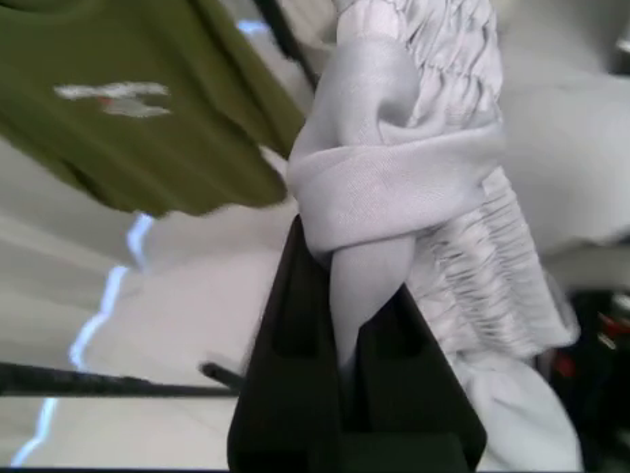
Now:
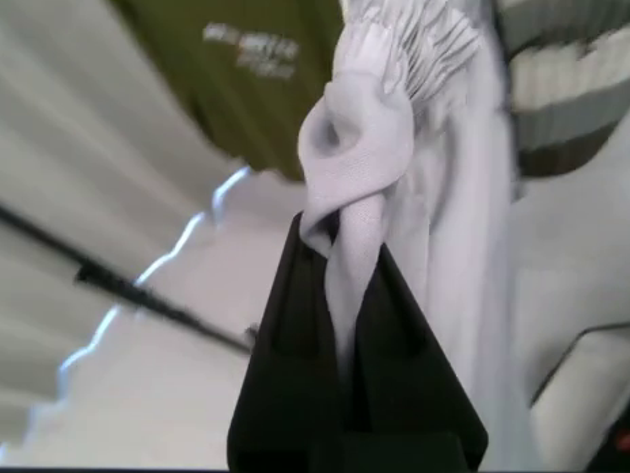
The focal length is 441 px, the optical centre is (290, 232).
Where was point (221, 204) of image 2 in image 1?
[141, 250]
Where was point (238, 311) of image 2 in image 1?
[187, 352]
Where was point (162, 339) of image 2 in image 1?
[116, 405]
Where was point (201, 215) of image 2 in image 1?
[121, 267]
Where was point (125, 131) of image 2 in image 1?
[11, 205]
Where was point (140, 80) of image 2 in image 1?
[12, 148]
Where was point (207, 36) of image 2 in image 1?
[65, 96]
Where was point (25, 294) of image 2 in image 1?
out of view
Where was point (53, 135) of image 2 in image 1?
out of view
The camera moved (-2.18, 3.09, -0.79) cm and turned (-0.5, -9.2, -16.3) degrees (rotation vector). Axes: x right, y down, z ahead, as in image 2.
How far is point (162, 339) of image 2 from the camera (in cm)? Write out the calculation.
In image 1: (116, 405)
Lens distortion: small
Without the rotation = (116, 405) rotated by (0.5, 9.2, 16.3) degrees = (155, 348)
Parallax in y = 348 - 339 = 9 px, too small to triangulate
Depth by eye ≈ 140.5 cm
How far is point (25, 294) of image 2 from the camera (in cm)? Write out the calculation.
In image 1: out of view, so can't triangulate
Depth by eye ≈ 124.1 cm
